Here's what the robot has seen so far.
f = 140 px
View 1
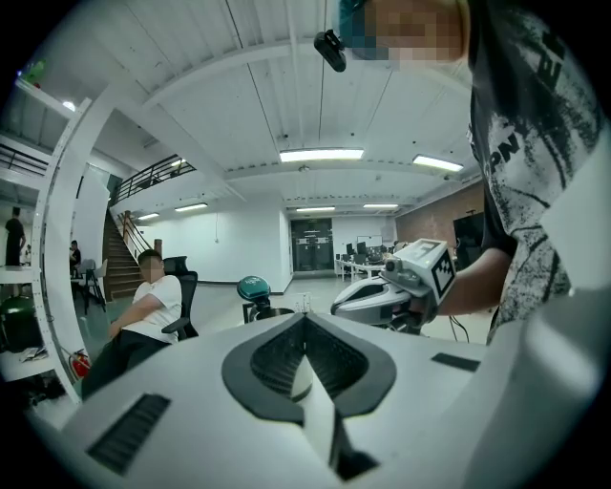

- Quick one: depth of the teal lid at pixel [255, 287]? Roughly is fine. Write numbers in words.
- Thirty-six centimetres.
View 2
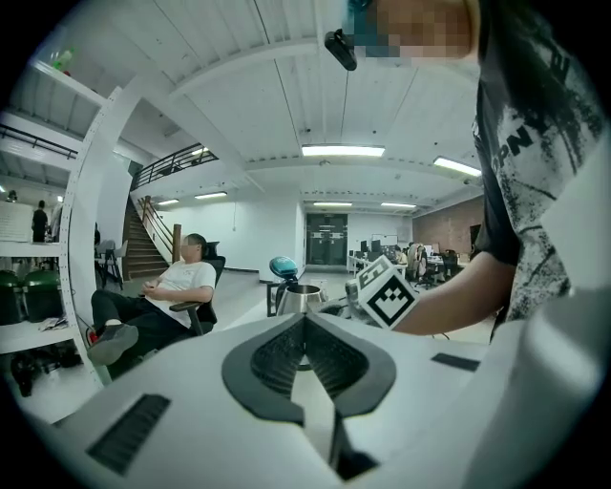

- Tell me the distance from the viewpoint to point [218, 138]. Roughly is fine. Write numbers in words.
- One hundred eighty-seven centimetres.
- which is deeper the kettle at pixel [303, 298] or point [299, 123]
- Point [299, 123].
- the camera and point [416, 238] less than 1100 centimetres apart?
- Yes.
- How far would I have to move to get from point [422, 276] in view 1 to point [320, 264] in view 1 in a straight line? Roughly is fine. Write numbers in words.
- Four hundred eighty-two centimetres.
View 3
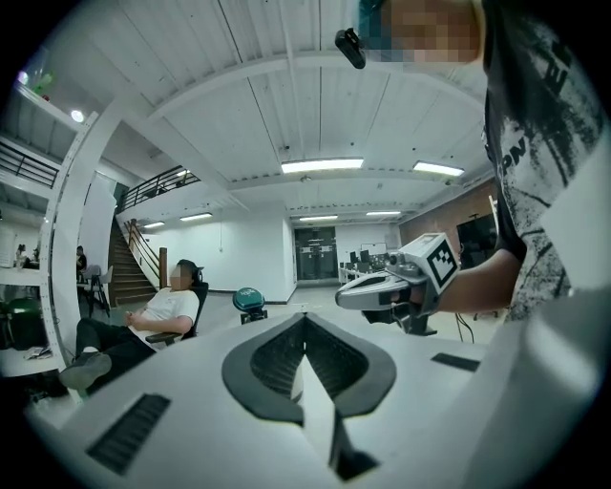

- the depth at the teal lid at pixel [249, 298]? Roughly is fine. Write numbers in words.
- Thirty-eight centimetres.
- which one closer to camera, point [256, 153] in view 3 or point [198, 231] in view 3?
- Point [256, 153] in view 3.
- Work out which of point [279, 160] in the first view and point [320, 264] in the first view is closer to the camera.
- Point [279, 160] in the first view.
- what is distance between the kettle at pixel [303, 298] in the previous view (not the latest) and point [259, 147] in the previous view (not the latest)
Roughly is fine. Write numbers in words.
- Two hundred ninety-two centimetres.
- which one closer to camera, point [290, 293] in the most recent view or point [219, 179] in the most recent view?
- Point [219, 179] in the most recent view.
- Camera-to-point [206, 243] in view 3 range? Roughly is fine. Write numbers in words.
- Four hundred one centimetres.
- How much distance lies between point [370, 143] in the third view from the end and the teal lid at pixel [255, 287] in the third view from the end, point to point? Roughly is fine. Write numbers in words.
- Two hundred eighty-four centimetres.
